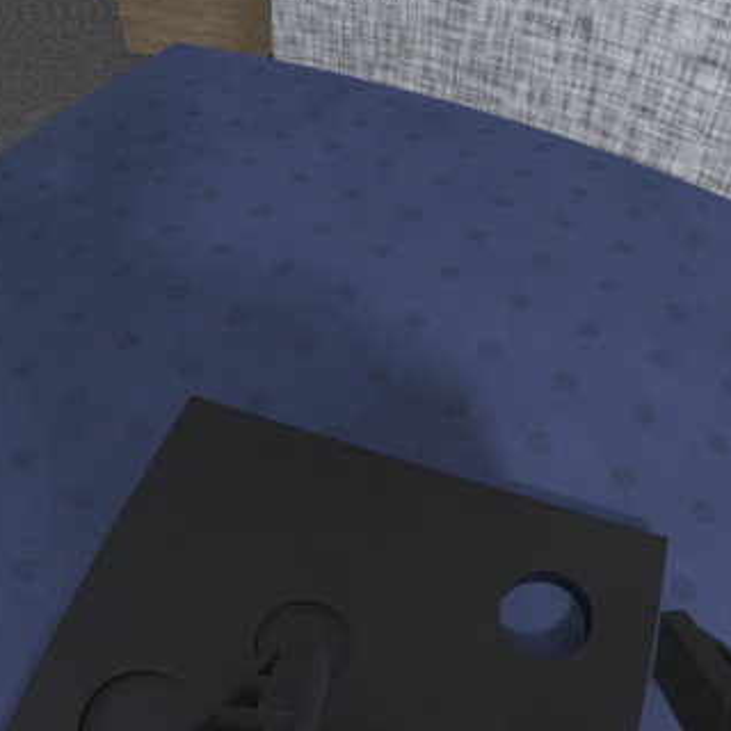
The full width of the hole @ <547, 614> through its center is 1 inch.
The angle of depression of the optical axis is 49 degrees.
